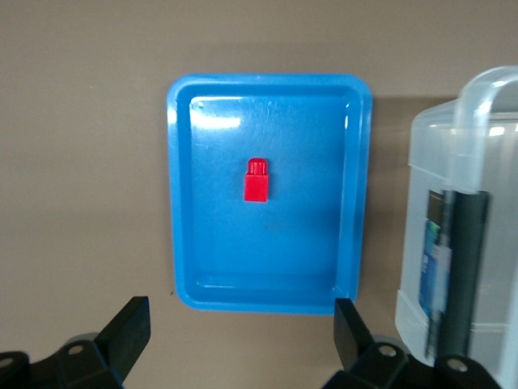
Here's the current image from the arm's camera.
Tell me the sideways offset of the box at [438, 268] relative to the end effector. [cm] Round it. Reply in plain English. The left/right displacement of the box at [438, 268] relative to the tool tip is 18 centimeters right.
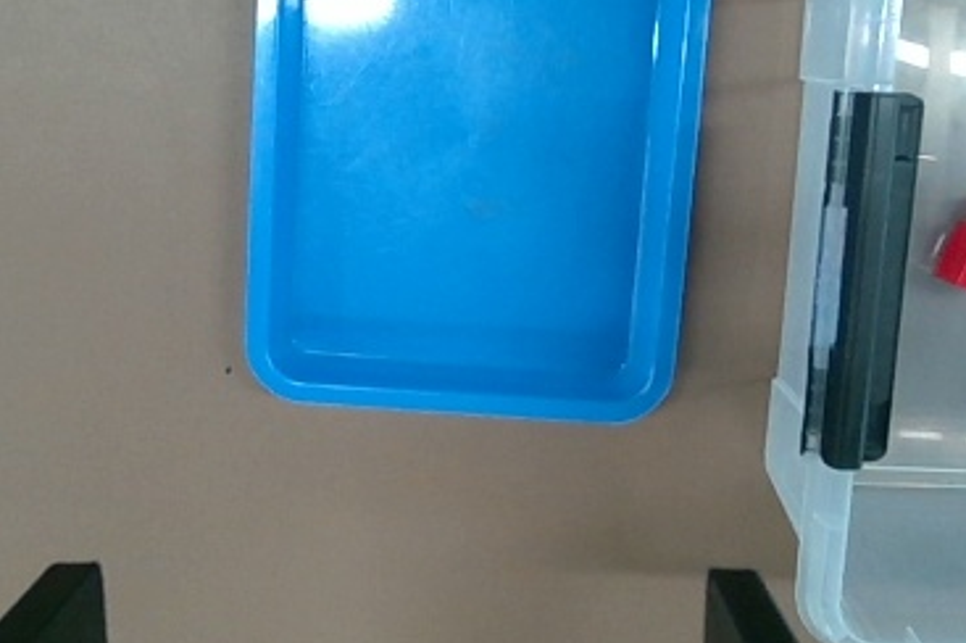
Tell me the sideways offset of the latch at [872, 280] relative to the end effector. [cm] Round it. Reply in plain English. The left/right displacement of the latch at [872, 280] relative to the tool tip is 20 centimeters right.
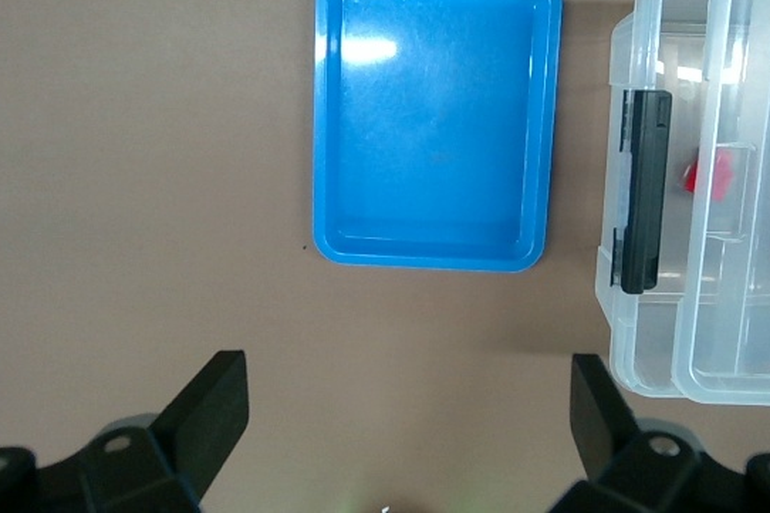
Tell me the sideways offset of the latch at [641, 191] relative to the end effector. [cm] Round it. Reply in plain English. The left/right displacement of the latch at [641, 191] relative to the tool tip is 18 centimeters right.
